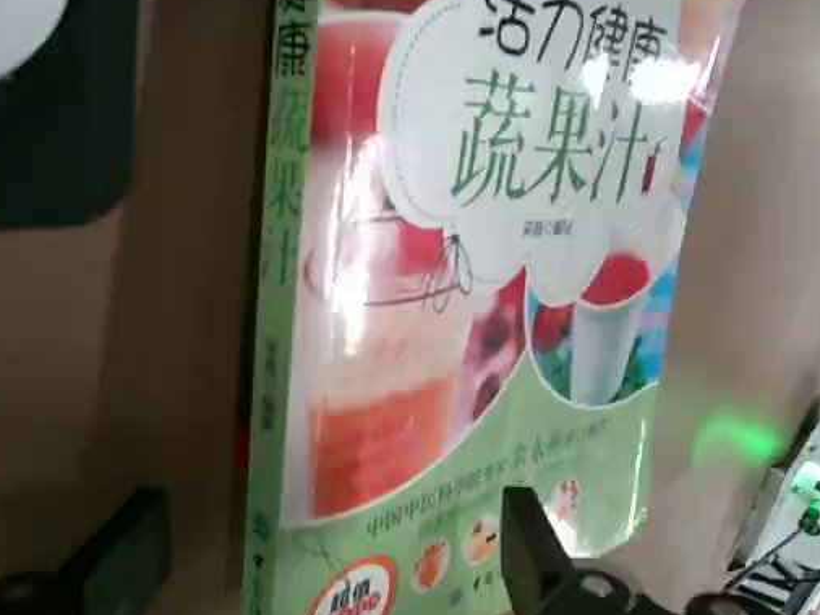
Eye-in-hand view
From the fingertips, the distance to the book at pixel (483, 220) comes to 7.8 cm.
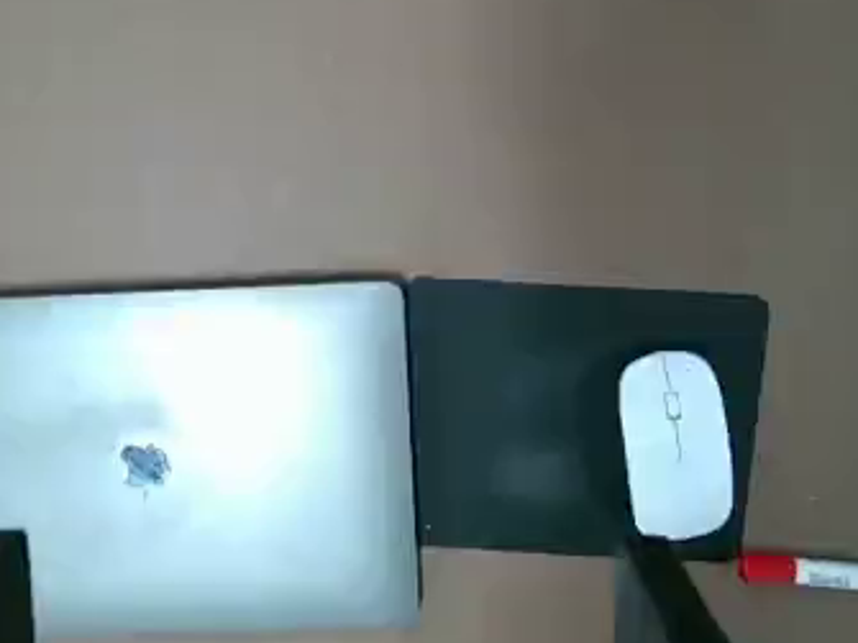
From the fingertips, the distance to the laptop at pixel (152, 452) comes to 44.4 cm.
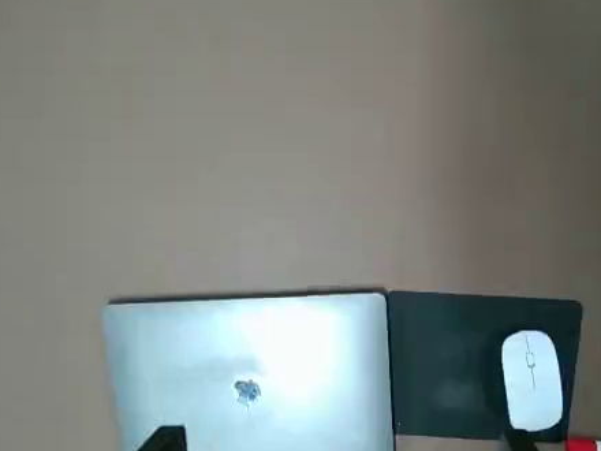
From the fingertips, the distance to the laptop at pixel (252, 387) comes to 44.2 cm.
